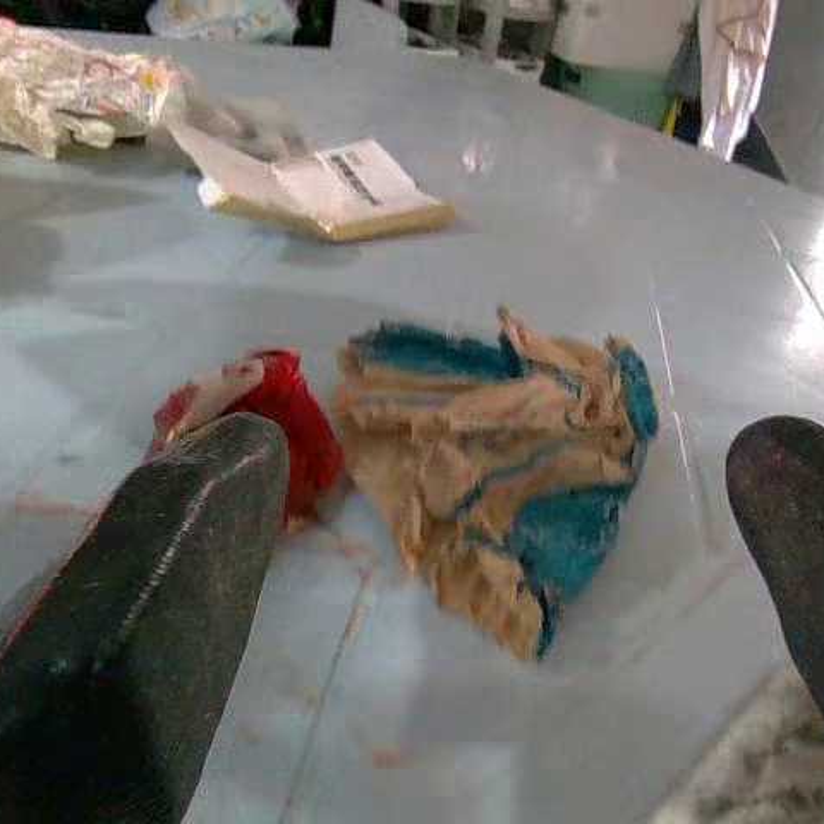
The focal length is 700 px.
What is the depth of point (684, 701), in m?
0.183
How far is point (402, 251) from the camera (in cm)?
39.5
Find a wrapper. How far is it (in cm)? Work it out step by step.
Location: (490, 447)
Edge pixels: (332, 405), (618, 517)
Size in the image = √((618 - 332)² + (517 - 405)²) = 307 px
Actual size ≈ 9.5 cm
Depth = focal length × actual size / size in the image = 700 × 9.5 / 307 = 21.7 cm
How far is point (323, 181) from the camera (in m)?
0.440
